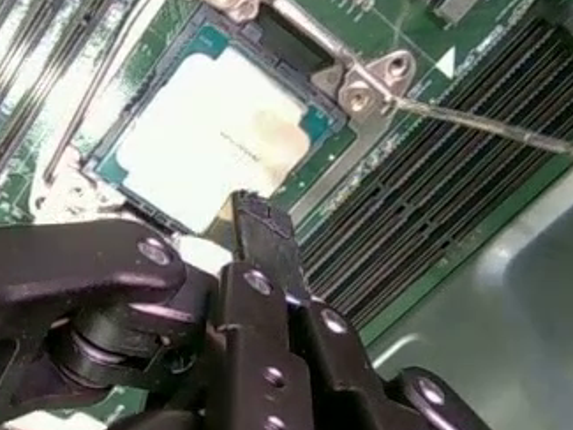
Q: What distance is the spot at pixel 152,133 from the camera at, in millimetres? A rough figure will do.
A: 191
Q: Find the depth of the spot at pixel 372,88. Report lengths in millimetres. A rough figure will do.
A: 197
Q: Depth to the spot at pixel 323,129, please. Report lengths in millimetres. A rough figure will do.
A: 201
Q: Quick one: the spot at pixel 418,348 nearer the lens than the spot at pixel 217,25? Yes or no?
A: No.
